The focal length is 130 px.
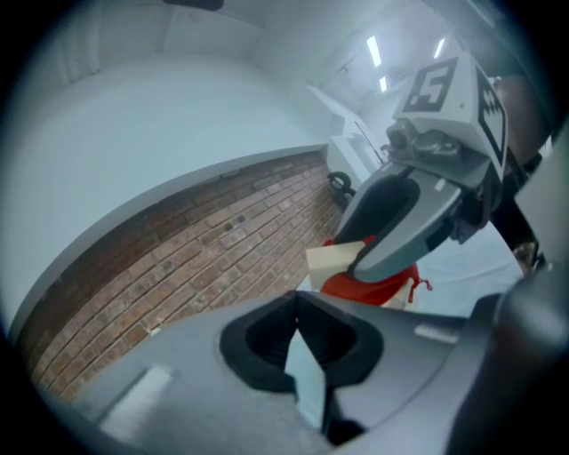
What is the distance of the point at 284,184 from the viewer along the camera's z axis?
811mm

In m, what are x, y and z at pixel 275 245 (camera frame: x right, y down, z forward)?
(-0.067, 0.100, 0.653)

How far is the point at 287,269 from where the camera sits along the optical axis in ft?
2.131

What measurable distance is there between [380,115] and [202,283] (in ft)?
19.455

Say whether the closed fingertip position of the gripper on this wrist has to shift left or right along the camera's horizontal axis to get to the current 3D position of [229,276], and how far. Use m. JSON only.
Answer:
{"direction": "left", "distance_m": 0.245}

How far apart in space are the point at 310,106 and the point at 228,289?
1.501 m

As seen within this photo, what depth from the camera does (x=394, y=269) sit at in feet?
0.271

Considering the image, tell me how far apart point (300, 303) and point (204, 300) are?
1.640 feet

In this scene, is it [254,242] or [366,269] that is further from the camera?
[254,242]

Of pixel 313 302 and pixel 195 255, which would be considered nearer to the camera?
pixel 313 302

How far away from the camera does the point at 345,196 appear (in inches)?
48.24

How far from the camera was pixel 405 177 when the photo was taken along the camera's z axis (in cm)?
9.7

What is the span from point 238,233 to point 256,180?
12.33 inches

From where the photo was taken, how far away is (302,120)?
0.990 meters

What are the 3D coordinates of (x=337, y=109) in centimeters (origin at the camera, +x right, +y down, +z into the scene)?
(50.1, -119.9, 107.8)

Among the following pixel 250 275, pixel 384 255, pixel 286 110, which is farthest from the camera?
pixel 286 110

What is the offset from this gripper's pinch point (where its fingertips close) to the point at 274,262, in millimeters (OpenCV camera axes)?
(-77, 124, 513)

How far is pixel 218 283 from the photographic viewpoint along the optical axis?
0.460 meters

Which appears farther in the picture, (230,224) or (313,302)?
(230,224)

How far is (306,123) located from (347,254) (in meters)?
1.301

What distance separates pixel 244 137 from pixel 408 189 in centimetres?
70.6

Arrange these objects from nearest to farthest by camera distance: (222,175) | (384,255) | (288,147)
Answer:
(384,255)
(222,175)
(288,147)

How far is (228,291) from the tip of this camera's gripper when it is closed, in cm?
48.4

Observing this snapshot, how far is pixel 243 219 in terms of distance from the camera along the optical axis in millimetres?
599

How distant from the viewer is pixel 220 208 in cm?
55.3

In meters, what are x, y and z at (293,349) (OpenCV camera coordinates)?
(0.016, 0.386, 0.326)

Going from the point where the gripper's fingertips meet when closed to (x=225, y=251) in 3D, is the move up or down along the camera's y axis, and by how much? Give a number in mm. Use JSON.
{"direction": "down", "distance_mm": 52}
